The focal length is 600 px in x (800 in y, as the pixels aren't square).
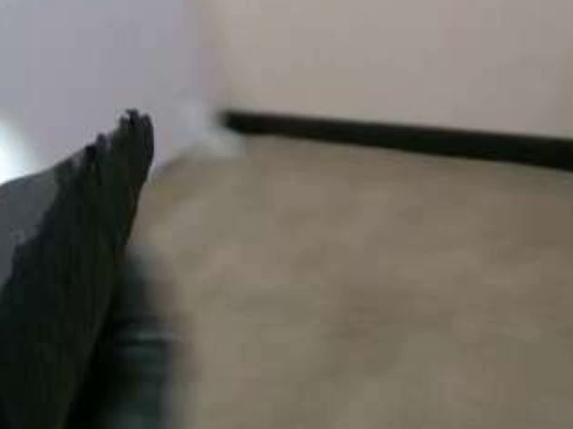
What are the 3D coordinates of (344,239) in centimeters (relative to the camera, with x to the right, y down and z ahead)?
(11.3, 3.3, 113.1)

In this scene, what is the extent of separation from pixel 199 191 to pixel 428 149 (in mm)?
523

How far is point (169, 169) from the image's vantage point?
5.014 feet

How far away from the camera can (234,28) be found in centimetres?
151.0

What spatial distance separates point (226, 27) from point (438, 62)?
57.1 centimetres

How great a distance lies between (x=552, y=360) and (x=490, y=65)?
1.676 ft

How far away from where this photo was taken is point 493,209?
1103mm

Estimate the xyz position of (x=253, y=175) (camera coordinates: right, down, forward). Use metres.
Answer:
(-0.071, -0.072, 1.420)

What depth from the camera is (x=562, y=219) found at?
40.52 inches

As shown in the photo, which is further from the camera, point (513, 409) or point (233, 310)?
point (233, 310)

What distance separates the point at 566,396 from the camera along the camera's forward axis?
2.455 feet

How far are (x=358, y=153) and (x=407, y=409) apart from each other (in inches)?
26.74

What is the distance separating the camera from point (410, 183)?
1.240 metres

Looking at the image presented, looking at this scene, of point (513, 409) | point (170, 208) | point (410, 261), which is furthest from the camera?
point (170, 208)

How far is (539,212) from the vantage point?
106.4 cm

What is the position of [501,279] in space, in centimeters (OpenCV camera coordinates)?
(34.6, 7.8, 94.7)

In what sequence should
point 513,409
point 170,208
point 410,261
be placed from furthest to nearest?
point 170,208
point 410,261
point 513,409

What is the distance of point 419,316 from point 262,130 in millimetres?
767

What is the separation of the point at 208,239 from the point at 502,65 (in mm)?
637

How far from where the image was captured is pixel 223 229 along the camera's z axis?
1.257 metres

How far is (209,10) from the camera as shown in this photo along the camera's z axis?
1.535 meters

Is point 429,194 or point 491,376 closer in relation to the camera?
point 491,376

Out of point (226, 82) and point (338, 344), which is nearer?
point (338, 344)
